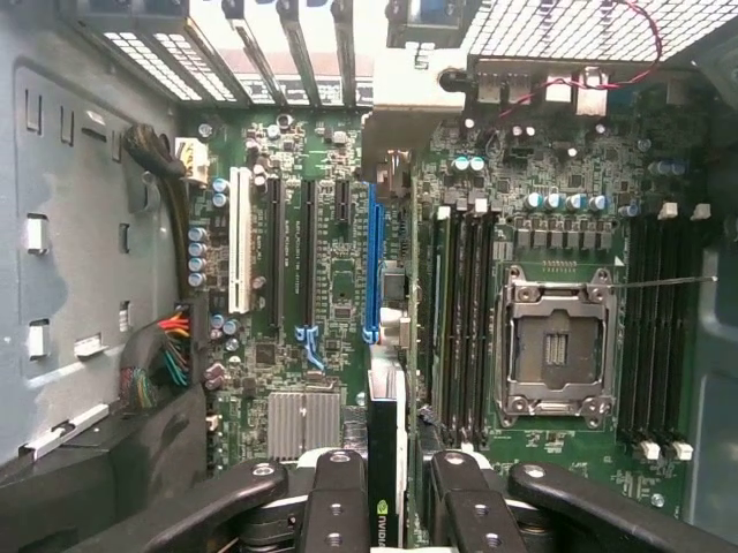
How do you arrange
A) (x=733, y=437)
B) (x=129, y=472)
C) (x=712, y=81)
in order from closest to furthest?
(x=129, y=472) < (x=712, y=81) < (x=733, y=437)

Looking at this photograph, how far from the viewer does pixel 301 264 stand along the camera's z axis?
279mm

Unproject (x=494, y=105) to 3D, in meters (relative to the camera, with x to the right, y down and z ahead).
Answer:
(0.075, -0.105, 0.269)

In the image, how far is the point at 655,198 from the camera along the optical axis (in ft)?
0.92

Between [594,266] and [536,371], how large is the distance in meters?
0.07

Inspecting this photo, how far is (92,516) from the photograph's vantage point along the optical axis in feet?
0.54

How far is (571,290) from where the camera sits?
28.1cm

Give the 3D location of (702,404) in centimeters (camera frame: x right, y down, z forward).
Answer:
(21.1, 7.8, 28.2)

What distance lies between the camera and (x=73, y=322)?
0.600 feet

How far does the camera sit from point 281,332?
0.28 m

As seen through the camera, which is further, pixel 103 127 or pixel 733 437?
pixel 733 437

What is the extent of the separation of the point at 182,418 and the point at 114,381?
0.126 ft

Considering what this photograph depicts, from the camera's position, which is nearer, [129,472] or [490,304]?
[129,472]

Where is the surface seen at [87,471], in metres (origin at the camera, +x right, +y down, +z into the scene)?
(-0.102, 0.069, 0.163)

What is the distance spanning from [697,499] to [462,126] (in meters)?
0.28

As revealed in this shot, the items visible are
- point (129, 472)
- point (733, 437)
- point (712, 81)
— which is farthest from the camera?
point (733, 437)

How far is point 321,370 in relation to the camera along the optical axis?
284 mm

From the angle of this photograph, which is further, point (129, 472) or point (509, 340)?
point (509, 340)

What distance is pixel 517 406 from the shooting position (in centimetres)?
28.4

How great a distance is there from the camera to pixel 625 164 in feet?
0.92

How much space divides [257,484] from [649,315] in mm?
274

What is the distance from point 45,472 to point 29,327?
0.05m

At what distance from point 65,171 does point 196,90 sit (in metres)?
0.10
